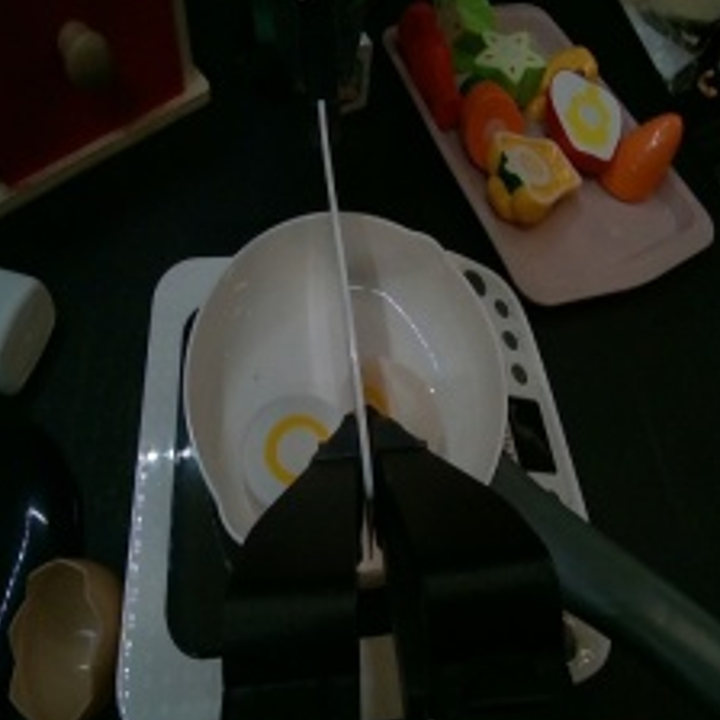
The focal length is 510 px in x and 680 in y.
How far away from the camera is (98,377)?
0.852 feet

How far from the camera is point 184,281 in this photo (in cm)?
26.7

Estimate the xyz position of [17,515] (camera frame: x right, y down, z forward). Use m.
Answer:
(-0.147, 0.050, 0.213)

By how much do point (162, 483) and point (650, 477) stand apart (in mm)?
242

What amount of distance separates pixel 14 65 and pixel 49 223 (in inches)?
2.60

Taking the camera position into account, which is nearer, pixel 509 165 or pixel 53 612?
pixel 53 612

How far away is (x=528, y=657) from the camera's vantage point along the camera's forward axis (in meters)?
0.072

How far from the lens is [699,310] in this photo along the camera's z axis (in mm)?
318

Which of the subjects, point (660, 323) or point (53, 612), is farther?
point (660, 323)

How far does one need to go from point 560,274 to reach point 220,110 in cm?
24.7

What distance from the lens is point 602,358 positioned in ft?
0.960

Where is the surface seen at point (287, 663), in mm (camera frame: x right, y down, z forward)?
(-10, 32, 69)

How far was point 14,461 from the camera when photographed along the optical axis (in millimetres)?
225

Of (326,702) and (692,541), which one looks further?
(692,541)

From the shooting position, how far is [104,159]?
32.6 cm

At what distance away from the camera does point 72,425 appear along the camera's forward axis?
247mm

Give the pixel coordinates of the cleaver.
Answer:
(335,300)

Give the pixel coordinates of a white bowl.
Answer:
(249,348)

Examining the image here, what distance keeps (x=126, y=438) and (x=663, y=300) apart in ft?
1.051
